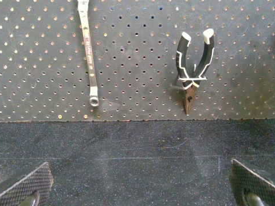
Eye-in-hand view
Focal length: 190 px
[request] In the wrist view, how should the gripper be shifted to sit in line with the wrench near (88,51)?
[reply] 96 mm left / 13 mm up
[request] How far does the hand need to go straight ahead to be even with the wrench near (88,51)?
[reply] 240 mm
